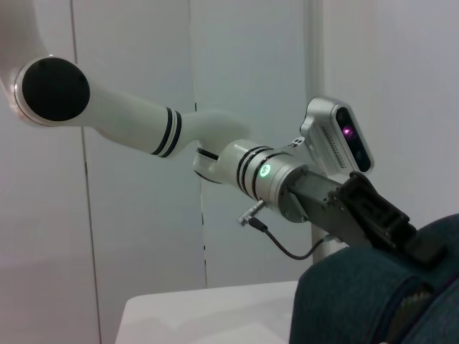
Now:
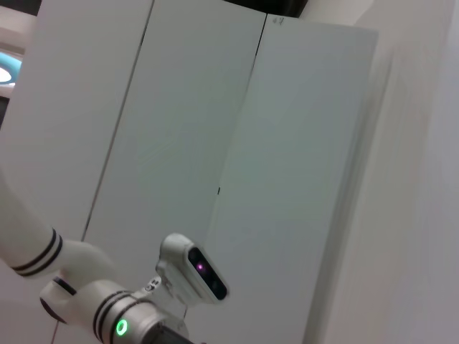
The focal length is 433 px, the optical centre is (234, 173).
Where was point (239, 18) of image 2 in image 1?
out of view
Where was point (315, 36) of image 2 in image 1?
out of view
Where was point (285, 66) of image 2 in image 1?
out of view
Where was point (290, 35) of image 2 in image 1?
out of view
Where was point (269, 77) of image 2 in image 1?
out of view
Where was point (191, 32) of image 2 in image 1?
out of view
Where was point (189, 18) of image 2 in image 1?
out of view
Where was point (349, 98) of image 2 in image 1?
out of view
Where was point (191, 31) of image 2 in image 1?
out of view
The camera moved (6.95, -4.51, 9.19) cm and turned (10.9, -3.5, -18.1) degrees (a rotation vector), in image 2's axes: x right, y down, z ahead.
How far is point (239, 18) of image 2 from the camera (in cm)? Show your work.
Match in image 1: out of view, so can't triangulate
Depth by eye ≈ 119.6 cm
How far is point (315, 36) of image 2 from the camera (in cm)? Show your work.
Match in image 1: out of view, so can't triangulate
Depth by eye ≈ 115.3 cm
